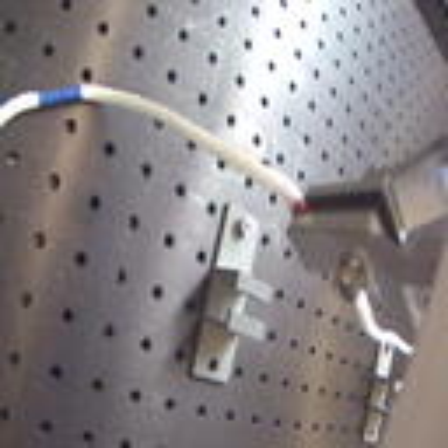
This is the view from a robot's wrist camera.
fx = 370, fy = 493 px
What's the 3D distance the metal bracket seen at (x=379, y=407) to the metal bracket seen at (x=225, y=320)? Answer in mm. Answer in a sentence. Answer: A straight line from the metal bracket seen at (x=379, y=407) to the metal bracket seen at (x=225, y=320) would be 242 mm long.
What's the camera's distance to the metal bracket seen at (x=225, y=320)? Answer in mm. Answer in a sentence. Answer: In camera coordinates, the metal bracket seen at (x=225, y=320) has a depth of 215 mm.
